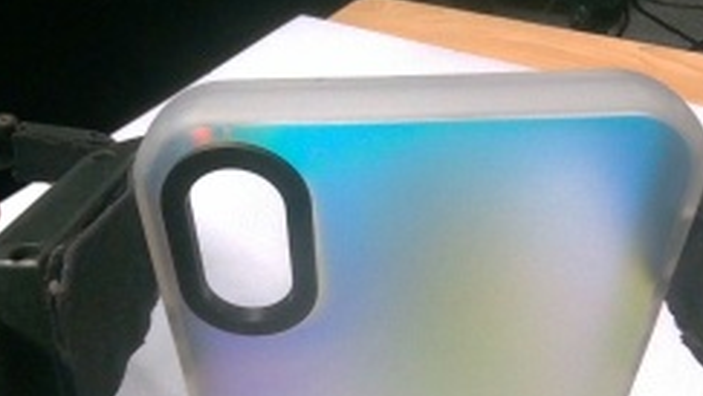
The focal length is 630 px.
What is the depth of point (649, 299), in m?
0.08
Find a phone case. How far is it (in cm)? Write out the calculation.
Position in the image: (487, 195)
Edge pixels: (159, 284), (668, 277)
Size in the image = √((668 - 159)² + (284 - 277)²) = 509 px
Real size ≈ 6.2 cm
Depth = focal length · real size / size in the image = 630 · 6.2 / 509 = 7.7 cm
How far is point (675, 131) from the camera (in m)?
0.07
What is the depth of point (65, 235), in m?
0.07
